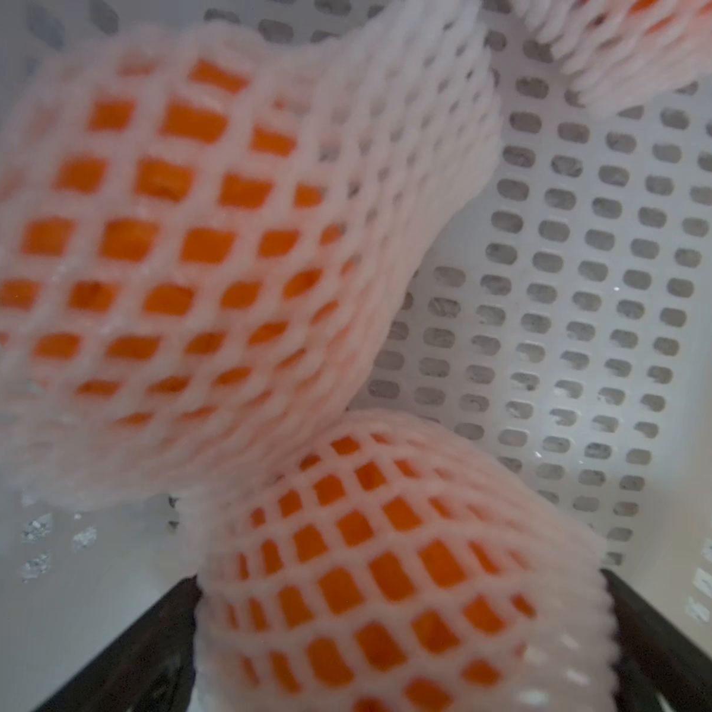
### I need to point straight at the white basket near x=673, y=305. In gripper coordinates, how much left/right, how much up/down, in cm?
right by 9.5cm, up by 4.3cm

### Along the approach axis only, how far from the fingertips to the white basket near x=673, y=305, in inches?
2.7in

